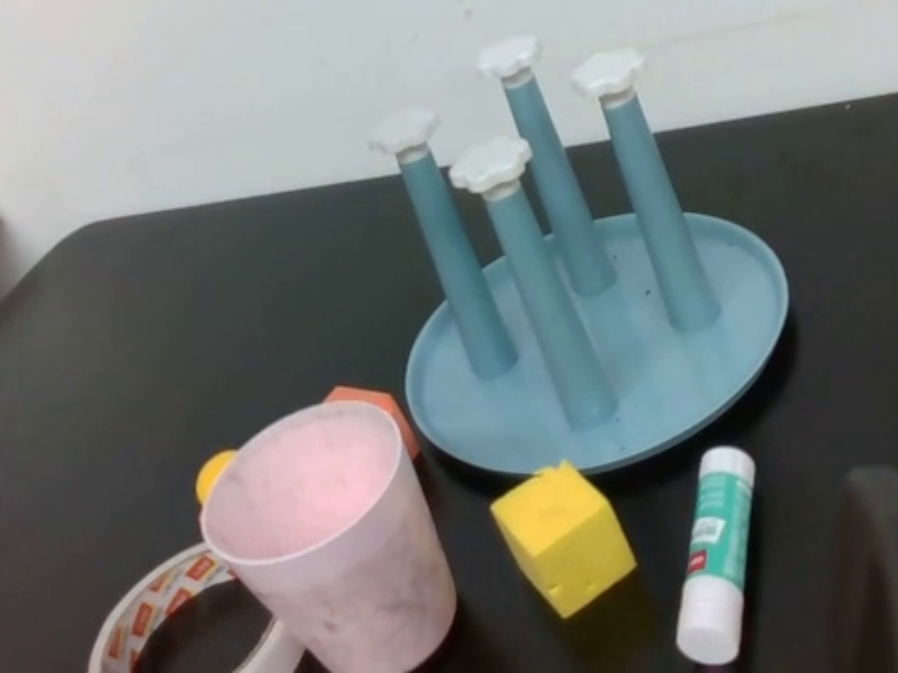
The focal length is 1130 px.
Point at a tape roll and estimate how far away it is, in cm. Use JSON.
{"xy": [188, 574], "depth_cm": 44.6}
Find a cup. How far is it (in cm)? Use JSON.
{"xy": [316, 514], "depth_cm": 40.2}
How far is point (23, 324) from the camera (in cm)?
72.1
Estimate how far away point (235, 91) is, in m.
0.71
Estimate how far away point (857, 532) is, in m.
0.10
